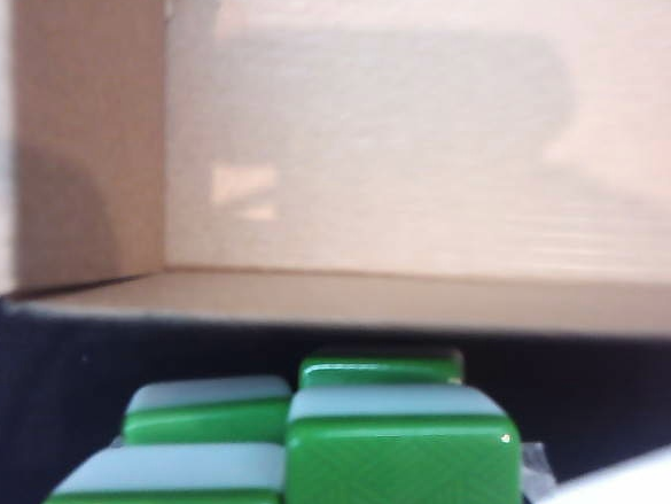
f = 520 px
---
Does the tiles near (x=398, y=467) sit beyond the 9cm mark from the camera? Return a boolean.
false
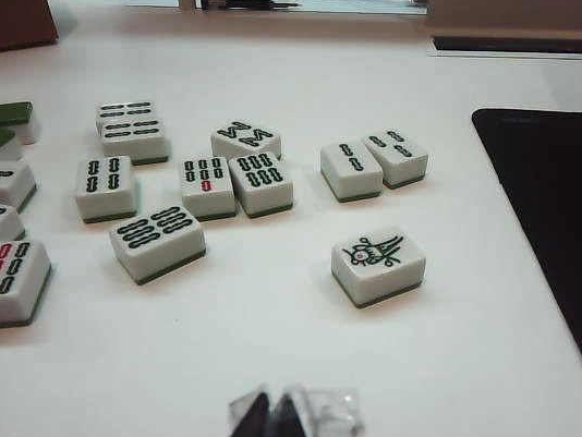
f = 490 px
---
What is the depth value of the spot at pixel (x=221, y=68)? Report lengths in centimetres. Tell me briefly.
The depth is 52.9cm.
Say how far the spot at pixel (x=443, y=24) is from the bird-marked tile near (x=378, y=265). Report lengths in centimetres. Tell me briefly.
My estimate is 48.9cm.
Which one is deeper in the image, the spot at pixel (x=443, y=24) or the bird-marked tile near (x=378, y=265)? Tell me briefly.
The spot at pixel (x=443, y=24) lies farther out.
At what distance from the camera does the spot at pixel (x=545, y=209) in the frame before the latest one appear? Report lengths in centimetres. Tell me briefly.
About 12.5cm.
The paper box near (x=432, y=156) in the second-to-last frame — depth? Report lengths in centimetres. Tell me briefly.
Roughly 12.3cm from the viewpoint.
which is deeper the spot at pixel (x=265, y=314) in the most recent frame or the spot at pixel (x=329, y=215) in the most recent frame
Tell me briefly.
I'd go with the spot at pixel (x=329, y=215) in the most recent frame.
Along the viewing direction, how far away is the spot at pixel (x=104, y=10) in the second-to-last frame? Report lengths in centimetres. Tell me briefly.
Maybe 8.7cm.
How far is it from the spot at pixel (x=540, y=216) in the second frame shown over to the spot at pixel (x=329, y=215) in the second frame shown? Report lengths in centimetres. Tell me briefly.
Looks like 14.0cm.
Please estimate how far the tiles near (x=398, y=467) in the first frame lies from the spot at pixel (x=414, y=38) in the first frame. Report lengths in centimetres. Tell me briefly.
9.5cm or so.
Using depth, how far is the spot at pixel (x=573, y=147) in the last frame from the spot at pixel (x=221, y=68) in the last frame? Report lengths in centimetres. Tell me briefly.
~34.8cm
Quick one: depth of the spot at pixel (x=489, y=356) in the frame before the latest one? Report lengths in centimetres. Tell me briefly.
About 12.7cm.
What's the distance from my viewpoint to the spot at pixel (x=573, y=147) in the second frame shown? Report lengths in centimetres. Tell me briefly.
It's about 39.0cm away.
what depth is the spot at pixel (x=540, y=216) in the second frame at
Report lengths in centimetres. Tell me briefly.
About 32.1cm.
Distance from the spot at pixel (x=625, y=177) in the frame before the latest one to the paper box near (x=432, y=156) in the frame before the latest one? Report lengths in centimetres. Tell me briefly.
Somewhere around 4.8cm.
